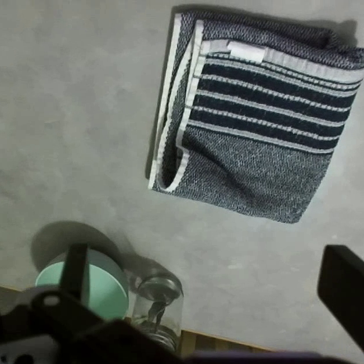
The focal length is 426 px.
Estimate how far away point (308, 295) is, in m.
0.685
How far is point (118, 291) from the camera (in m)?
0.706
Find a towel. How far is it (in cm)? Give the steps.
Pixel: (267, 117)
Opposite edges: (159, 95), (342, 132)
Apparent size = √((342 − 159)² + (132 − 95)²) = 187 px
True size ≈ 21.9 cm
Depth = focal length × true size / apparent size = 426 × 21.9 / 187 = 49.9 cm
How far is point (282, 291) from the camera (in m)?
0.690
